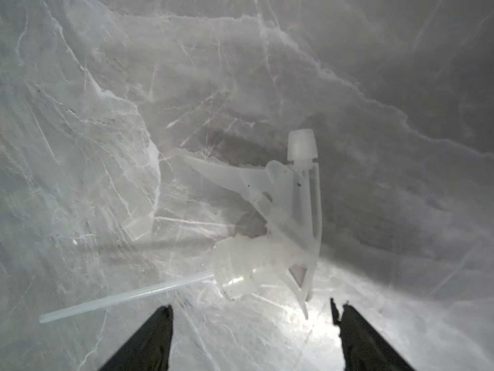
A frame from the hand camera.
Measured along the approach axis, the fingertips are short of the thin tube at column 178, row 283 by 52 millimeters.
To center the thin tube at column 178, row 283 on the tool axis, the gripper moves 52 millimeters left and 38 millimeters down.
